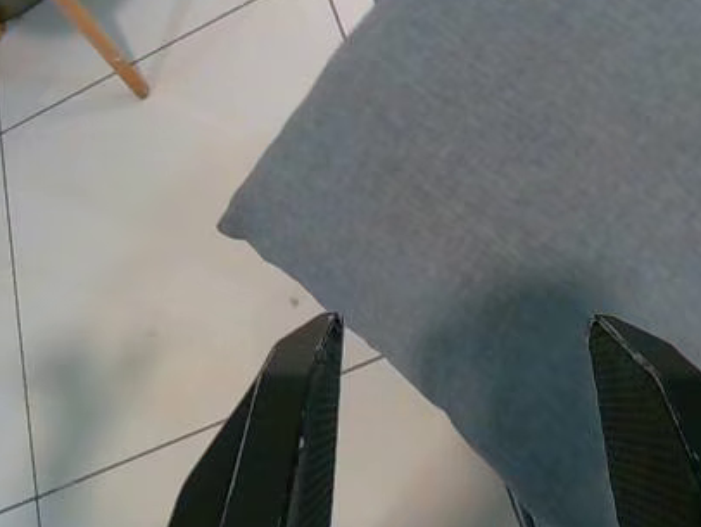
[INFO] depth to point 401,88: 26.2 cm
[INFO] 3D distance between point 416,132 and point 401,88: 2.2 cm
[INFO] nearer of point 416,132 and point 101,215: Point 416,132
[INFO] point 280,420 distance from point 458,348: 15.4 cm
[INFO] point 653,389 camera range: 8.6 cm
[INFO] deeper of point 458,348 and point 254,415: Point 458,348
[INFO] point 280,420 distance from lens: 8.4 cm
